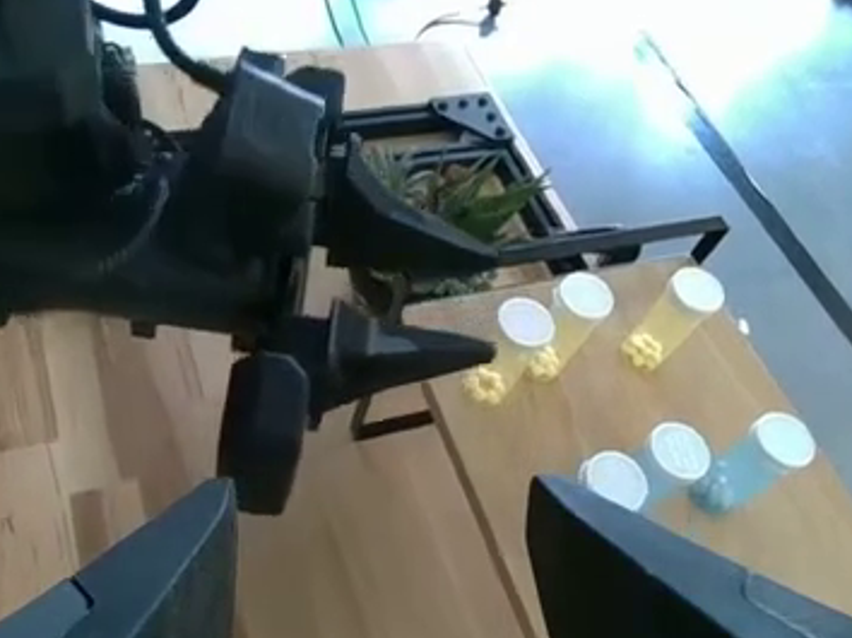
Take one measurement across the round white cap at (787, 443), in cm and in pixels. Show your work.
True span: about 2.5 cm
Edge pixels: (768, 415), (802, 465)
Span in pixels = sqrt((802 - 768)^2 + (465 - 415)^2) = 60 px
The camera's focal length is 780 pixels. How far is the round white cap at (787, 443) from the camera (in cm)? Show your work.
Distance = focal length * true span / span in pixels = 780 * 2.5 / 60 = 32.5 cm
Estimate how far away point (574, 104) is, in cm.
211.0
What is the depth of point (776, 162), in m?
2.096
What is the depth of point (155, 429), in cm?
52.8
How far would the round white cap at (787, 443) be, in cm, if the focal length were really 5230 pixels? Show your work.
Distance = focal length * true span / span in pixels = 5230 * 2.5 / 60 = 217.9 cm
